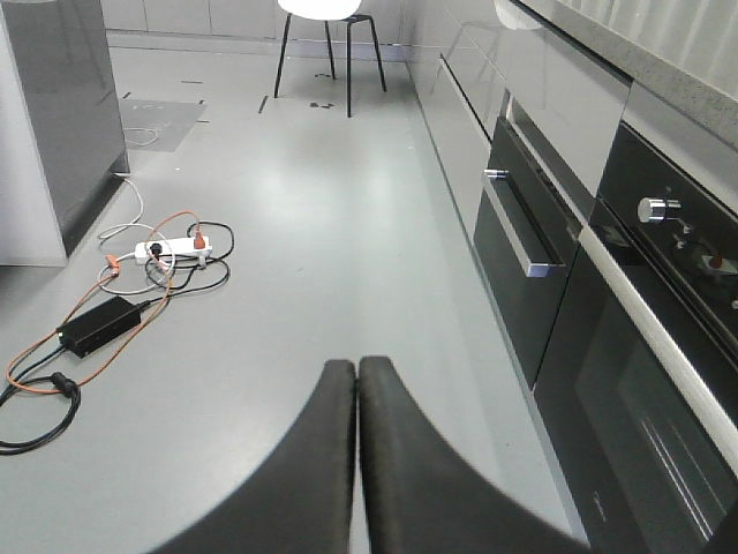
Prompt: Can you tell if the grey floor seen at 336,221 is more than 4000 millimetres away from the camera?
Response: No

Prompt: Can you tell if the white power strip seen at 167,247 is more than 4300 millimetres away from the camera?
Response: No

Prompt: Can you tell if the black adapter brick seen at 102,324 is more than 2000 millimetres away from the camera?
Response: No

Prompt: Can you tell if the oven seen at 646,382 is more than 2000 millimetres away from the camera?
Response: No

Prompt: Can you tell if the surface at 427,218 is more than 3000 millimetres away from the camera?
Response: No

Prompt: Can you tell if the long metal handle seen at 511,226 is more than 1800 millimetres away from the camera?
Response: No

